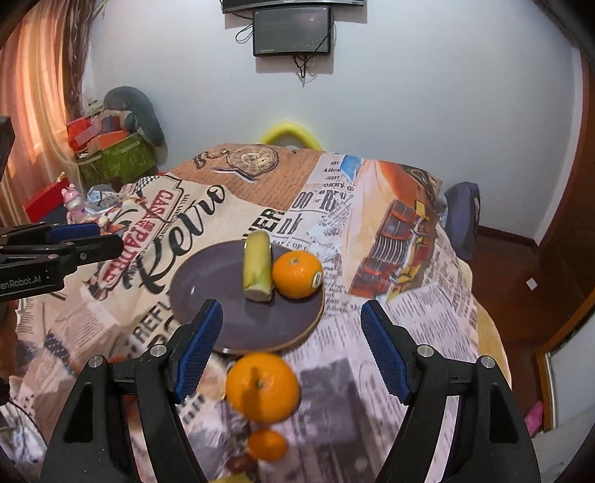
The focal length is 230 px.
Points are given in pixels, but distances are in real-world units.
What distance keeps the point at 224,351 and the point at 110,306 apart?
211 mm

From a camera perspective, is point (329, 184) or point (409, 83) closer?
point (329, 184)

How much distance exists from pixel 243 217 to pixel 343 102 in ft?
3.287

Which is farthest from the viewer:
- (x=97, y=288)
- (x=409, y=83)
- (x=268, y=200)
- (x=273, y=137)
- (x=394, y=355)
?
(x=273, y=137)

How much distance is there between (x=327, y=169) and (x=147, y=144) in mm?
1444

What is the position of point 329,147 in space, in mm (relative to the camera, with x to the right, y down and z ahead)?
(184, -533, 1250)

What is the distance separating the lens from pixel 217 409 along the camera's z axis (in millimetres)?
174

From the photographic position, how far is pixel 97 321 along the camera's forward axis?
0.225m

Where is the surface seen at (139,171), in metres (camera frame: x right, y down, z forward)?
(-1.069, -0.484, 1.277)

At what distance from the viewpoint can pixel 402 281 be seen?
30.8 centimetres

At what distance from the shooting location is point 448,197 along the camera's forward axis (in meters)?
1.151

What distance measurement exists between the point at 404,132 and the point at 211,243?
3.907 ft

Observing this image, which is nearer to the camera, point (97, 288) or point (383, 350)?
point (383, 350)

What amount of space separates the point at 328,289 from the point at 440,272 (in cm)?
19.0

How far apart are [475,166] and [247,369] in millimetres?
1571

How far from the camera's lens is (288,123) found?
1195mm

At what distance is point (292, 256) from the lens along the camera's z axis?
0.289m

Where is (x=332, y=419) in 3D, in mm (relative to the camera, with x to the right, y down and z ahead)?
(35, 170, 176)

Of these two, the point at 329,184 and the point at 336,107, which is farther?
the point at 336,107

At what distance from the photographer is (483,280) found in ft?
3.429

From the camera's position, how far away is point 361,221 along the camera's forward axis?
0.396 meters

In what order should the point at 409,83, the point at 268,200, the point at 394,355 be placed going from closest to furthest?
the point at 394,355
the point at 268,200
the point at 409,83

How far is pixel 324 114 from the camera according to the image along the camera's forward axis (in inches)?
44.62
